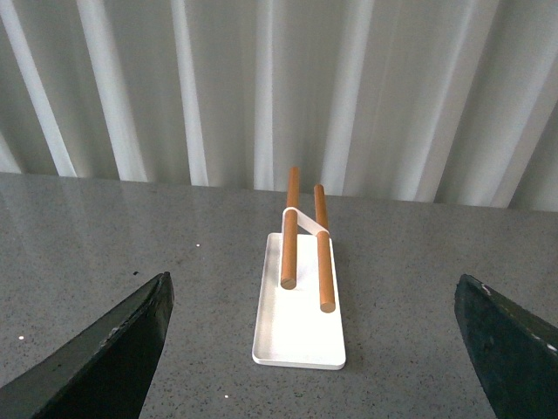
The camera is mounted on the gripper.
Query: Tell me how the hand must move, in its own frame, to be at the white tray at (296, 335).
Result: Right: 0.5 inches, down: 10.5 inches, forward: 8.4 inches
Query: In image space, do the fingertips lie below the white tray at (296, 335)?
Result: Nope
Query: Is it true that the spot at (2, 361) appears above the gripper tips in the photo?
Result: Nope
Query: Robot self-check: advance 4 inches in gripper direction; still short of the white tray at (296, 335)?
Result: Yep
